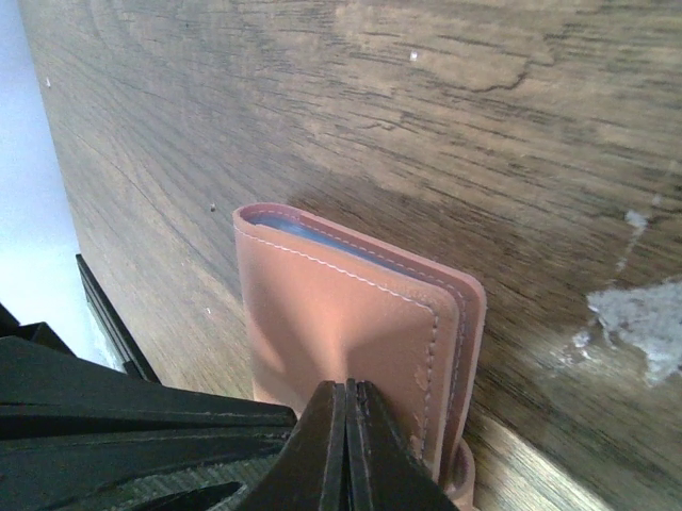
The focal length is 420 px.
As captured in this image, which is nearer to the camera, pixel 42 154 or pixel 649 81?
pixel 649 81

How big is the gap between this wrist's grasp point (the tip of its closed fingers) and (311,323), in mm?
21

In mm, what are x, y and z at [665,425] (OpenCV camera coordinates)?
(51, 26, 64)

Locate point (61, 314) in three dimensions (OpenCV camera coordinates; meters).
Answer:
(-0.397, 0.085, 0.588)

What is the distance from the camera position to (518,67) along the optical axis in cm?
6.5

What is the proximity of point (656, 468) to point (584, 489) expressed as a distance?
0.015m

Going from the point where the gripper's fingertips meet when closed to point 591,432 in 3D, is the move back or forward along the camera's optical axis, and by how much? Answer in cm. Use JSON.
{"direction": "back", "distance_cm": 2.2}

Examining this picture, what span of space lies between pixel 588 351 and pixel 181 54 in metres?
0.159

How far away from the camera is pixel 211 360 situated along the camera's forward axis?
22.8 centimetres

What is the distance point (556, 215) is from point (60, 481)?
0.104 meters

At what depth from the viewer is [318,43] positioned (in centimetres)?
9.8

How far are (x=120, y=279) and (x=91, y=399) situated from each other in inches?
11.60

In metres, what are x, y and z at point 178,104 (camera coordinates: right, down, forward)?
(-0.065, -0.061, 0.167)

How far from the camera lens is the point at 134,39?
7.19 inches

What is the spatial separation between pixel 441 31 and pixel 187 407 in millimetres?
97

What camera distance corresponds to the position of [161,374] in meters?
0.342

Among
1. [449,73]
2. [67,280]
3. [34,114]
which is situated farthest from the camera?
[67,280]

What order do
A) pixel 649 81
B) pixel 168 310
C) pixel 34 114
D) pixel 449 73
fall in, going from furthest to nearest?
1. pixel 34 114
2. pixel 168 310
3. pixel 449 73
4. pixel 649 81

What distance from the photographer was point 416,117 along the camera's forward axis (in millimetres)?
83

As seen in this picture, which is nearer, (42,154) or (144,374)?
(144,374)

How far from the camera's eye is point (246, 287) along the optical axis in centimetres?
12.0

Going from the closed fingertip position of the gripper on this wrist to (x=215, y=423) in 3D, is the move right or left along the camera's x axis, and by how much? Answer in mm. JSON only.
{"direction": "left", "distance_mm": 31}

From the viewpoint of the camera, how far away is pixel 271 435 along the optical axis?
100mm

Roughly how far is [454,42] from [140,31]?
15.9 cm

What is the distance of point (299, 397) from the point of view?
0.381 feet

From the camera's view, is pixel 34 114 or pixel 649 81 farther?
pixel 34 114

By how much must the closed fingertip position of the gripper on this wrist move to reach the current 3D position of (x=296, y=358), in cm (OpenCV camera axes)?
(-1.3, -0.7, 1.6)
